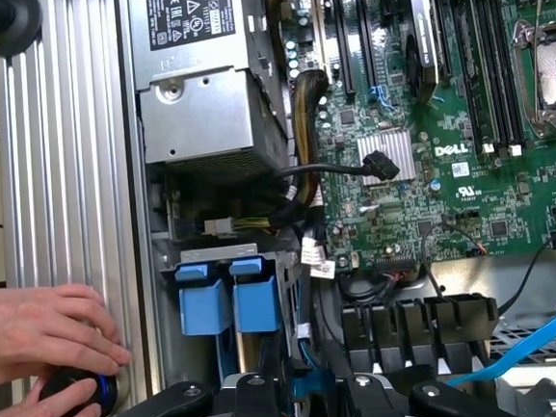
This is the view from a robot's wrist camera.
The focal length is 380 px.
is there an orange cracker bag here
nope
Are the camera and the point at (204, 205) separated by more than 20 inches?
nope
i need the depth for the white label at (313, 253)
10.9 inches
